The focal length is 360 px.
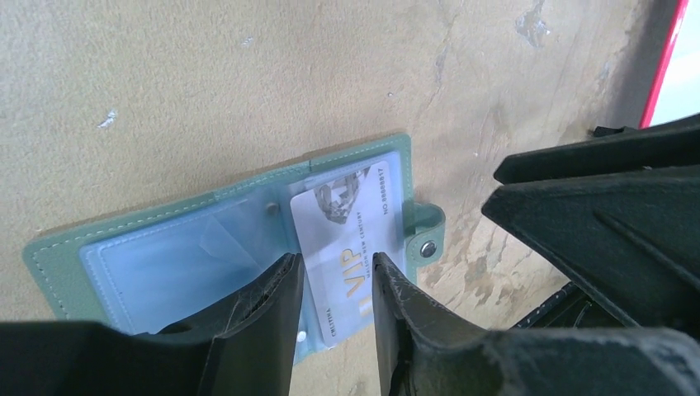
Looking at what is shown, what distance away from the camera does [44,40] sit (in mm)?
101

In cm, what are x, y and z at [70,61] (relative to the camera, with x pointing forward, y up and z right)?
(10.6, 4.2, -8.6)

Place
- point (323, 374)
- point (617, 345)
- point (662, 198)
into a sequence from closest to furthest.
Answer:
1. point (617, 345)
2. point (662, 198)
3. point (323, 374)

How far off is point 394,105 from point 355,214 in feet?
0.19

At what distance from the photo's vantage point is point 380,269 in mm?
123

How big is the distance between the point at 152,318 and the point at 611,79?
36.2 centimetres

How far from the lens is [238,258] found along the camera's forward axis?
14.7cm

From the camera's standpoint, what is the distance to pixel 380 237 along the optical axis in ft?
0.60

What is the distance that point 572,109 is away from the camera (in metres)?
0.27

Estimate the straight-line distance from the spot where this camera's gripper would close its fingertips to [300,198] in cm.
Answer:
3.1

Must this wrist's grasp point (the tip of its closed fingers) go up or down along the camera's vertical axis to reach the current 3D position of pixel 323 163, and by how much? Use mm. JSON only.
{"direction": "up", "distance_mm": 42}

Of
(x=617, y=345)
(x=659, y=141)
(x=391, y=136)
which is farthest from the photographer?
(x=391, y=136)

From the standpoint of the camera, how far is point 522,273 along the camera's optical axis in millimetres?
300

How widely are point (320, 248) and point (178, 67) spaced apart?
3.65 inches

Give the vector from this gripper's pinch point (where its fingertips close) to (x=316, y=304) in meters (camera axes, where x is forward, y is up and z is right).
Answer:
(0.025, -0.025, -0.011)

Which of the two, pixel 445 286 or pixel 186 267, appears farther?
pixel 445 286

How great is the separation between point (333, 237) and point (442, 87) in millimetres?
101

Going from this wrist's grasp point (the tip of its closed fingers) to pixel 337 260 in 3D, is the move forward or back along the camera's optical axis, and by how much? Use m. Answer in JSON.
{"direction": "forward", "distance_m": 0.024}

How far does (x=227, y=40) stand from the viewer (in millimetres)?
127

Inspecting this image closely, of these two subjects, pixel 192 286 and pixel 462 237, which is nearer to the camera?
pixel 192 286

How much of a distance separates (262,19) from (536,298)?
1.067 ft

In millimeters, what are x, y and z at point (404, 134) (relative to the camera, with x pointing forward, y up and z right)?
(185, 35, 25)

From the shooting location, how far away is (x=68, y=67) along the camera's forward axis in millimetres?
106

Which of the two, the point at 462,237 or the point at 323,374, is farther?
the point at 462,237

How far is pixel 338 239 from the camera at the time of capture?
0.555 feet

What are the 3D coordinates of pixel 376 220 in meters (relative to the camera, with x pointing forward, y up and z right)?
(0.178, -0.010, 0.011)

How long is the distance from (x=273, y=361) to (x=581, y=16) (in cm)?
29.1
